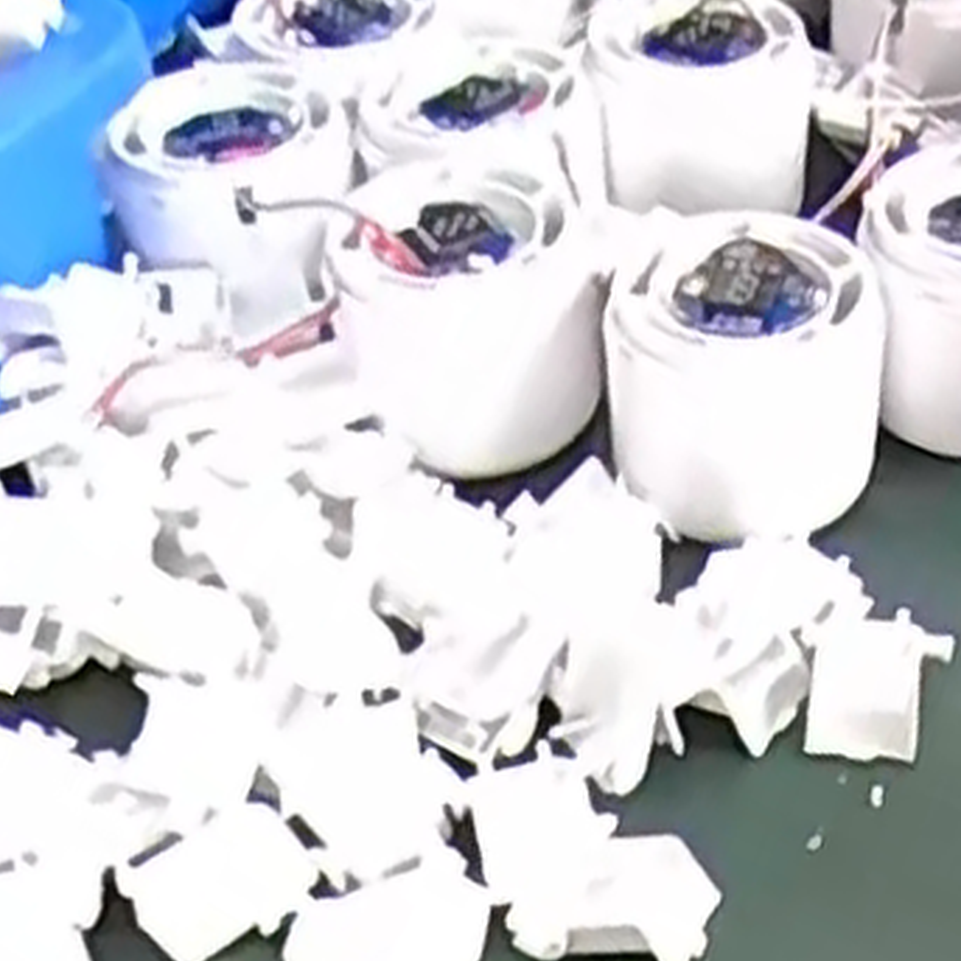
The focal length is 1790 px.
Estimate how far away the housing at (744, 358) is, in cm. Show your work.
Endpoints: (736, 212), (736, 544)
Real size: about 7.1 cm
Size in pixels = 544 - 212 = 332 px
Depth = focal length * real size / size in pixels = 1790 * 7.1 / 332 = 38.3 cm
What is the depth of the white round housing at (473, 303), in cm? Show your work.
Endpoints: (461, 157), (461, 481)
Real size: about 7.4 cm
Size in pixels = 481 - 157 = 324 px
Depth = focal length * real size / size in pixels = 1790 * 7.4 / 324 = 40.9 cm
